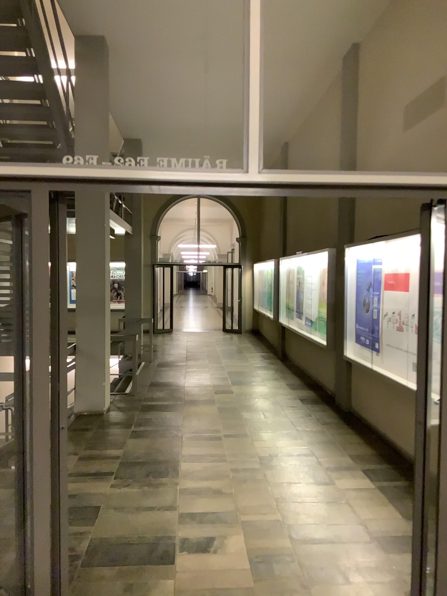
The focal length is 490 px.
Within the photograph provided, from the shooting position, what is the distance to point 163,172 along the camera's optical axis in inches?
76.9

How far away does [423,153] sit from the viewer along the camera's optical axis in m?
4.56

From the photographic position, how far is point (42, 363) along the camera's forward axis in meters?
2.06

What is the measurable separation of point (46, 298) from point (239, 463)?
308cm

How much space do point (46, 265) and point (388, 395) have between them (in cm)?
390

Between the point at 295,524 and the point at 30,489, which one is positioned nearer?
the point at 30,489

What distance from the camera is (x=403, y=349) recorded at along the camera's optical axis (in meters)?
4.69

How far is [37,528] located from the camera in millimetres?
1975

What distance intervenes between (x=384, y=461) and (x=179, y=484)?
200 cm

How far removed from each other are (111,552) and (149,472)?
1.26 meters

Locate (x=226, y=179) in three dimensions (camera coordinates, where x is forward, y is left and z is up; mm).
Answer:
(2004, -13, 456)

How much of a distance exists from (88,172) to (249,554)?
2.51m

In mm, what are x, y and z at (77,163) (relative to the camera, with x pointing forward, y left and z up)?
(1962, 580, 511)

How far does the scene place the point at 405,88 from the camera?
189 inches

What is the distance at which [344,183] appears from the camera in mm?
2064

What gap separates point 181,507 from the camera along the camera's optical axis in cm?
372

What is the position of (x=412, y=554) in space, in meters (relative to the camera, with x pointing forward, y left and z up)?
(2.41, -0.93, -1.29)

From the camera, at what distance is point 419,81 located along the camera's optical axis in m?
4.59

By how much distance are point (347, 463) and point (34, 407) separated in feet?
11.4
